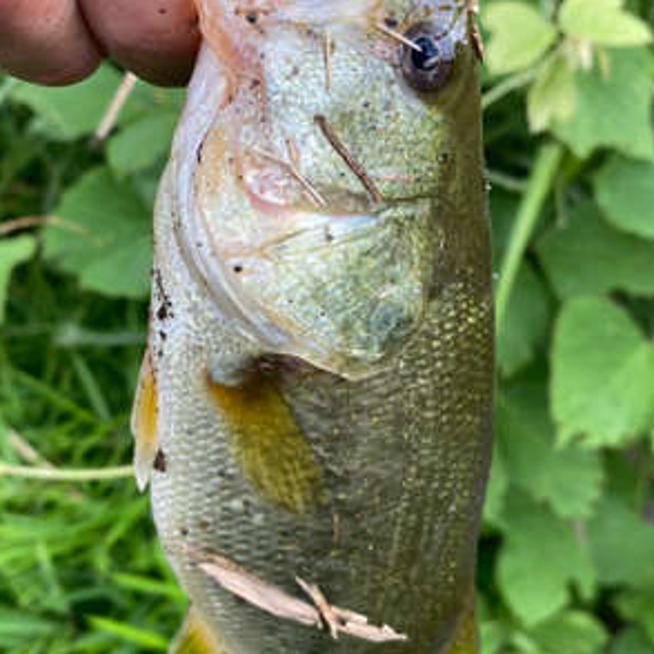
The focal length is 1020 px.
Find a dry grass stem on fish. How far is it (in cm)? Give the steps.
Location: (290, 601)
Endpoints: (187, 550), (405, 639)
Apparent span = √((405 - 187)² + (639 - 550)²) = 235 px
Actual span ≈ 4.1 cm
Distance from the camera = focal length × actual span / apparent span = 1020 × 4.1 / 235 = 17.8 cm
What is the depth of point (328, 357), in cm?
16.2
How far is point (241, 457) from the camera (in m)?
0.17
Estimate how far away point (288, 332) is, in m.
0.16
